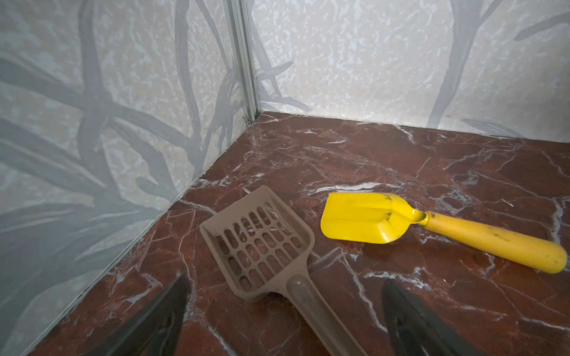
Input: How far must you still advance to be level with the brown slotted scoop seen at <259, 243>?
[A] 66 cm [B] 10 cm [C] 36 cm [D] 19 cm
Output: B
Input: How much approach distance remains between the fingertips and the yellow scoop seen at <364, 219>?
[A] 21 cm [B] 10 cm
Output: B
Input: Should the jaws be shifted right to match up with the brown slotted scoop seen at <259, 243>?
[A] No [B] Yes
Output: A
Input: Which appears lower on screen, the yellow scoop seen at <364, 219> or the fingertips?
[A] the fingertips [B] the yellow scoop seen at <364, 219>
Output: A
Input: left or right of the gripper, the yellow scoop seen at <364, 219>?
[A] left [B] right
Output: B
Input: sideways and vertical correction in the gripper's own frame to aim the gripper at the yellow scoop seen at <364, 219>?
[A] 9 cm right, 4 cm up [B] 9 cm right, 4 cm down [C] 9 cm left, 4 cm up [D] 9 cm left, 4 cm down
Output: B
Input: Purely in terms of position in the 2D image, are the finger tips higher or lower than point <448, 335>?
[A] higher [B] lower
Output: A
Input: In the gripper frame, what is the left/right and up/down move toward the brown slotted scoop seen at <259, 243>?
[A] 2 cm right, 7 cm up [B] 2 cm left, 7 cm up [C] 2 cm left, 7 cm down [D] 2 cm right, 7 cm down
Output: C
